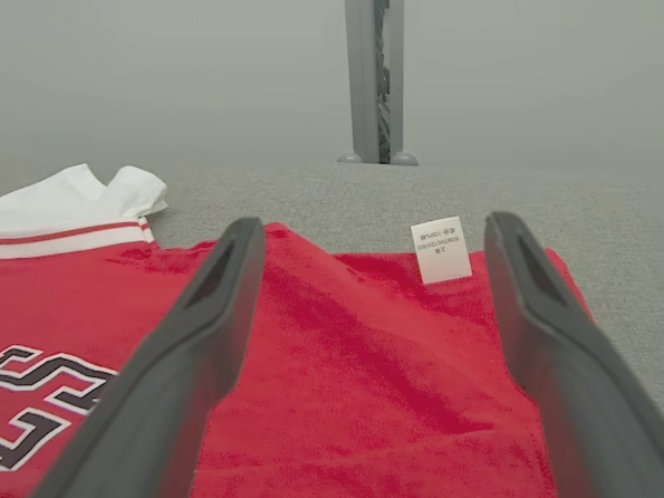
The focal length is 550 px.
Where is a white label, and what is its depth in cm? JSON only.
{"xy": [439, 240], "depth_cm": 27.1}
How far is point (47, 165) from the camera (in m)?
0.468
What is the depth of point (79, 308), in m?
0.270
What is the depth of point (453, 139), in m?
0.717
